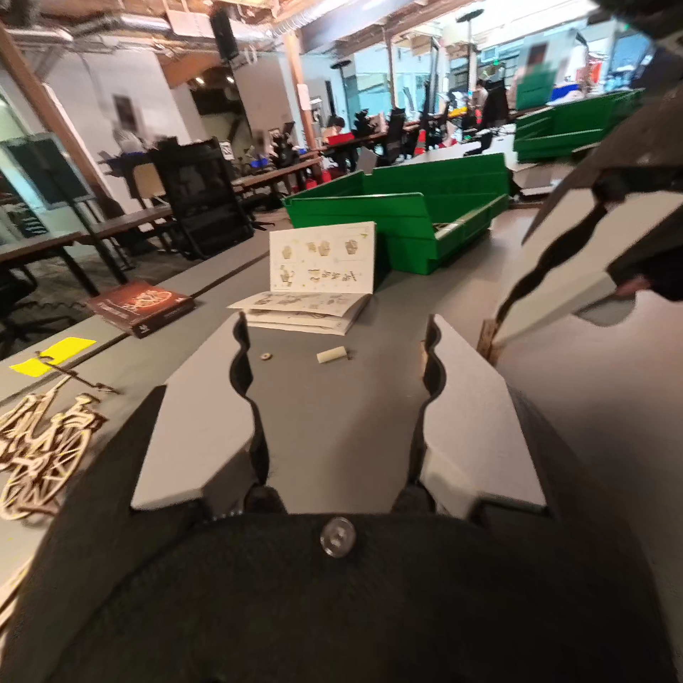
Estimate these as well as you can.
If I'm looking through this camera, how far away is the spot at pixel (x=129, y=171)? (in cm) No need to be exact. Around 205cm.
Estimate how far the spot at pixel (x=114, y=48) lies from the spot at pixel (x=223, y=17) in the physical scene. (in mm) Around 3843mm.
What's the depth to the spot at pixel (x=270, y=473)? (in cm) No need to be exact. Around 19cm.
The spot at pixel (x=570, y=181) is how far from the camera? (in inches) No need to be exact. Around 7in.
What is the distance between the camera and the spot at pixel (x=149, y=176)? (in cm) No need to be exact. Around 215cm.
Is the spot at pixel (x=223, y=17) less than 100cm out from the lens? No.
